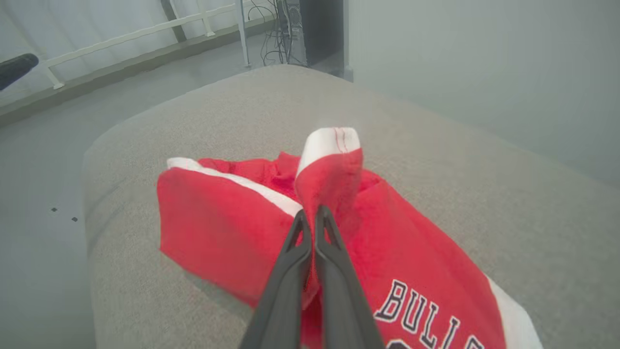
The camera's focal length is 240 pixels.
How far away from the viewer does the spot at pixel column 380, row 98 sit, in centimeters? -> 38.8 centimeters
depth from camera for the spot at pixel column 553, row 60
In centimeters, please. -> 41.3 centimeters
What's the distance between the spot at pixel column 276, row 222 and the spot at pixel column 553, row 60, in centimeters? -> 60.5 centimeters
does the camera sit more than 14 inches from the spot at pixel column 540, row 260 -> nope
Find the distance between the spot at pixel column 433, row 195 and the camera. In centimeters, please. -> 22.9 centimeters
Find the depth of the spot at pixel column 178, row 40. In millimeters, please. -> 2091 millimeters
